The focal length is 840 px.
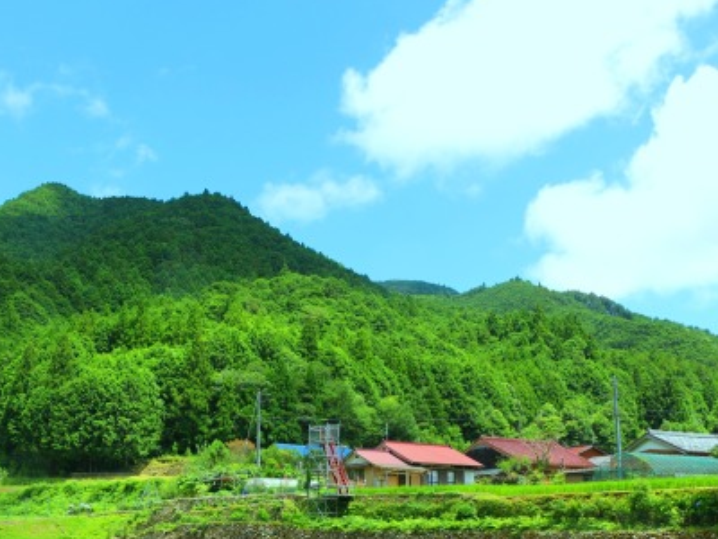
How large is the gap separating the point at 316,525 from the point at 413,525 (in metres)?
4.41

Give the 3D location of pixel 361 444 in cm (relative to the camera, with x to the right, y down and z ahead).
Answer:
(18, 1461, 7017)

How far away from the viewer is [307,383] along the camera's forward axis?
74.2 metres

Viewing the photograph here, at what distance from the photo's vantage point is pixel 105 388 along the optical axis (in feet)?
204

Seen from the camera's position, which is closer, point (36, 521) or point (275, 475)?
point (36, 521)

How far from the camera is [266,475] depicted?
158 feet

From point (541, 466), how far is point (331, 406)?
2210 centimetres

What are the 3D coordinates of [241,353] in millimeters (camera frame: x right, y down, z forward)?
(-10767, 7678, 76340)

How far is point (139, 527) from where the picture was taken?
3581cm

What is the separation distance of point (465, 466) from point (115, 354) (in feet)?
120

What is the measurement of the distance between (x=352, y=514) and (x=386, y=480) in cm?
1668

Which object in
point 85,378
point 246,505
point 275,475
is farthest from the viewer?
point 85,378

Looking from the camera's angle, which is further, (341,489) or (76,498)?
(76,498)

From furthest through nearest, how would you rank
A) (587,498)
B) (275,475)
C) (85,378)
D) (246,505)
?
(85,378)
(275,475)
(246,505)
(587,498)

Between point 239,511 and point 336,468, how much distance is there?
4535mm

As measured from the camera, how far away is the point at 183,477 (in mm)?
45613

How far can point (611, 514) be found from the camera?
25664mm

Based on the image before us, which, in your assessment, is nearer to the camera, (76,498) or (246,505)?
(246,505)

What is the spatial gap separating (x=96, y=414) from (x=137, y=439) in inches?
142

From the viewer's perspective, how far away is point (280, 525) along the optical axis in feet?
107

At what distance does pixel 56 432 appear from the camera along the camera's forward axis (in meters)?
60.9

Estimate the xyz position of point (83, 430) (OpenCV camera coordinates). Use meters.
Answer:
(-20.27, 11.86, 60.41)

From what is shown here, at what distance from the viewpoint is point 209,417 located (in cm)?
6759
